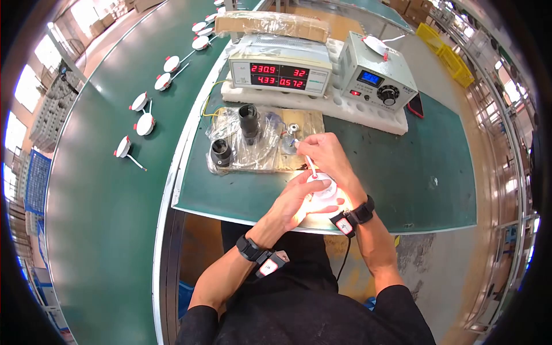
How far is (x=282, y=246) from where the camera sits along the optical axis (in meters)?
0.48

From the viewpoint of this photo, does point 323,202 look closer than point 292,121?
Yes

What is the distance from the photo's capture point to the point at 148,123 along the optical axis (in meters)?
0.43

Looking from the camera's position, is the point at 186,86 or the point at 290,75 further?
the point at 186,86

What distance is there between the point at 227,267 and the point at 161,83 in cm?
61.1

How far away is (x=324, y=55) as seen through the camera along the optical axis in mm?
315

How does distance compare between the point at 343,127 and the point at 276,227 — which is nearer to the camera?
the point at 276,227

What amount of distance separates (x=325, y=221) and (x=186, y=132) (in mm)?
425

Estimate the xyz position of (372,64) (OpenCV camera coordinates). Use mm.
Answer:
(229, -246, 310)

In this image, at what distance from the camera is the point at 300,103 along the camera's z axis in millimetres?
425

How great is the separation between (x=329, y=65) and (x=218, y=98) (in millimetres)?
315

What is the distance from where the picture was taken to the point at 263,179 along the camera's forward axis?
40.7 centimetres

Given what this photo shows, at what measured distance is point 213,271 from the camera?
28.0 centimetres

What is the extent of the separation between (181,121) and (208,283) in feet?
1.43

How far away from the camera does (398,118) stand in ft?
1.39

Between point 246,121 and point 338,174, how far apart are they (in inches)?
8.14

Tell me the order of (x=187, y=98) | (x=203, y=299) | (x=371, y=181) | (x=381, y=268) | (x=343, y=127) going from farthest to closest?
(x=187, y=98)
(x=343, y=127)
(x=371, y=181)
(x=381, y=268)
(x=203, y=299)

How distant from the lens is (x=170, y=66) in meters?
0.51

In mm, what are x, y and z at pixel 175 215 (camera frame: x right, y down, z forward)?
(-275, 127, 422)

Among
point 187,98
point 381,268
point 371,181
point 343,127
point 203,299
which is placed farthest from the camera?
point 187,98

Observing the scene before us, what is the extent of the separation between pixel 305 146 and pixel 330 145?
5.5 centimetres

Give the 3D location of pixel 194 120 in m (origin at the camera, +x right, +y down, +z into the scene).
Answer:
(-0.223, -0.138, 0.445)

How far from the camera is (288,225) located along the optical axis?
0.31 meters
